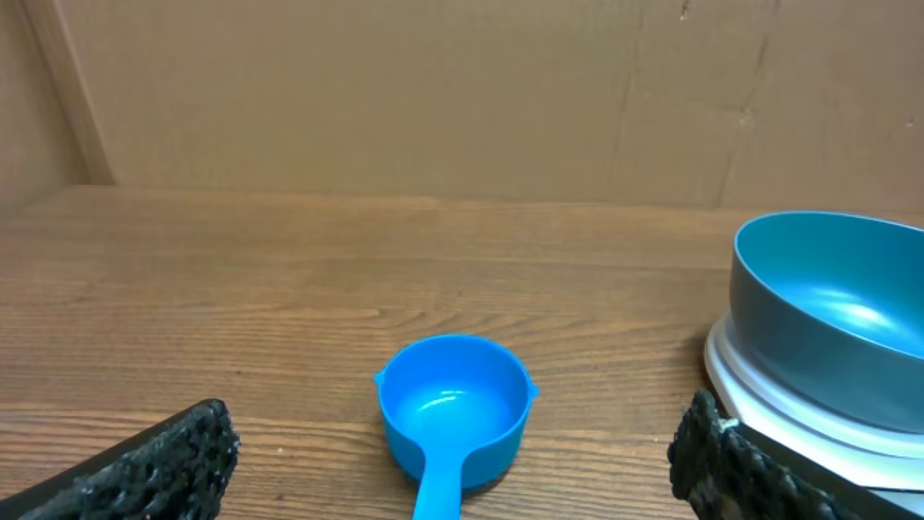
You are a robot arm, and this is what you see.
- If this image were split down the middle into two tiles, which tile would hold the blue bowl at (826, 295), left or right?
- right
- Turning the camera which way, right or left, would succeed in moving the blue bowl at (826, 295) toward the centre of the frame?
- right
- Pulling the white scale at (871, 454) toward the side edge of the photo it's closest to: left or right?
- right
